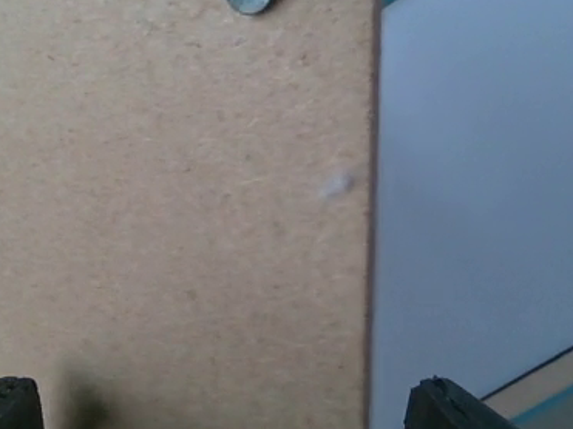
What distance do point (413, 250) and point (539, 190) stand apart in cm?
8.9

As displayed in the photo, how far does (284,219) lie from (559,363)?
333mm

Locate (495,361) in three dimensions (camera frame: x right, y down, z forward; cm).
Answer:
(12.2, 8.7, 37.3)

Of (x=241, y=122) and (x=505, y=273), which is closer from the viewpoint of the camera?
(x=241, y=122)

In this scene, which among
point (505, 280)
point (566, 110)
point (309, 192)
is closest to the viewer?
point (309, 192)

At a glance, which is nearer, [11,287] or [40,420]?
[40,420]

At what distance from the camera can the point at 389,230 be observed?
0.433 meters

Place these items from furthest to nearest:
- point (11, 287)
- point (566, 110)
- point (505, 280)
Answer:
point (566, 110) > point (505, 280) > point (11, 287)

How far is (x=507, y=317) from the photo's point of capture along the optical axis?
38.2 cm

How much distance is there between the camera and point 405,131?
0.466 meters

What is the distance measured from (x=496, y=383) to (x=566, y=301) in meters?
0.064

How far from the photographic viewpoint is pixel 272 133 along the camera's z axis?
0.254ft

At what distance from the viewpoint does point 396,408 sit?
1.242 ft

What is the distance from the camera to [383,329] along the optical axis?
0.403m

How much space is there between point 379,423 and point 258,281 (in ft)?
1.065

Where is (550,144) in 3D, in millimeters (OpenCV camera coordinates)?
(176, -47, 424)

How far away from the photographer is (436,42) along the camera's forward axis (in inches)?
19.47

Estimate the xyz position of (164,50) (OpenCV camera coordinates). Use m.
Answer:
(-0.018, -0.024, 0.087)

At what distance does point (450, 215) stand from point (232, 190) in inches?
14.27

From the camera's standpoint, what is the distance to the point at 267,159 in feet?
0.256

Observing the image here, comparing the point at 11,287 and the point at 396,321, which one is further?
the point at 396,321

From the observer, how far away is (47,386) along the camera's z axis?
0.109m

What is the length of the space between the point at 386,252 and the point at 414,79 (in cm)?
14.7
